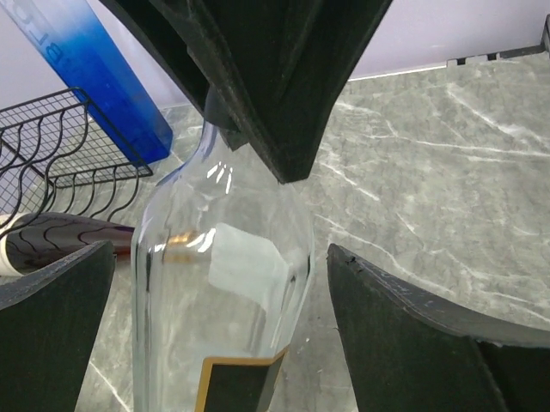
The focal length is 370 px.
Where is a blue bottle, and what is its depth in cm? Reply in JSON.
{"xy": [59, 25], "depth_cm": 39.4}
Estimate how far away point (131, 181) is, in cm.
51.4
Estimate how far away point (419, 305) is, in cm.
8.6
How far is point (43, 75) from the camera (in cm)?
65.6
